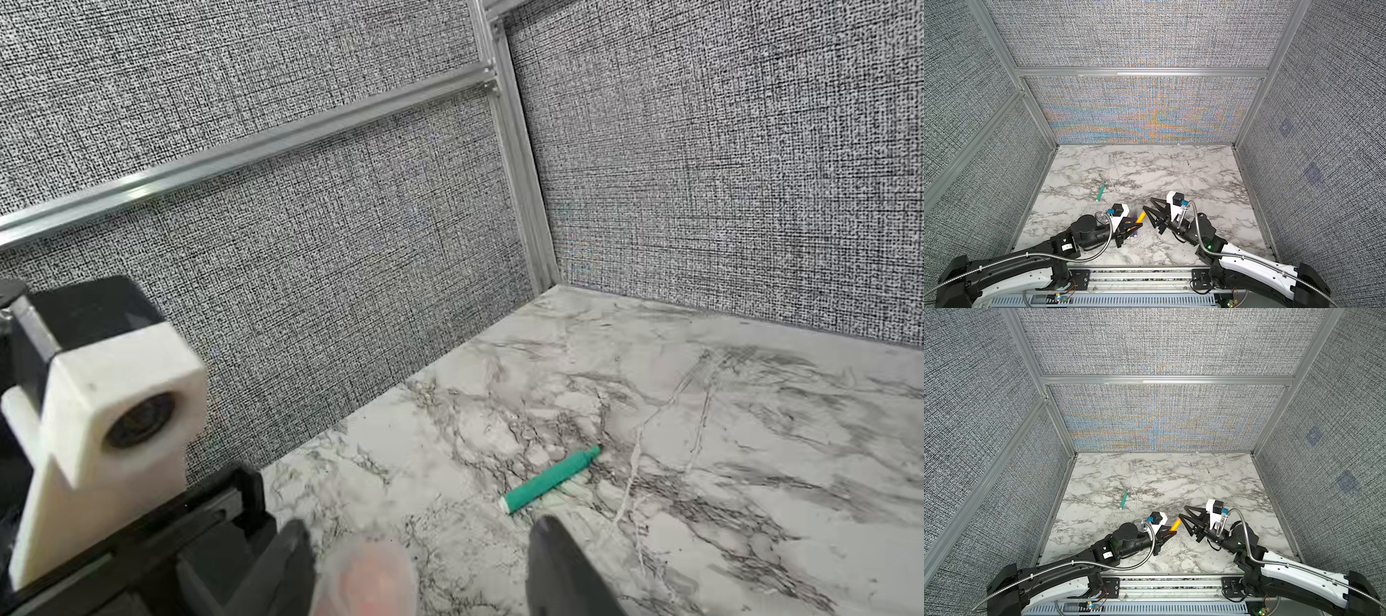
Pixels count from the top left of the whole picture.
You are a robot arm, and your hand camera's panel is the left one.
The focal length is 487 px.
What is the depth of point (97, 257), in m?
0.609
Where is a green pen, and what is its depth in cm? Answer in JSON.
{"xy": [552, 478], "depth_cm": 47.6}
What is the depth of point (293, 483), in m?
0.619
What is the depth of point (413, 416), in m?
0.668
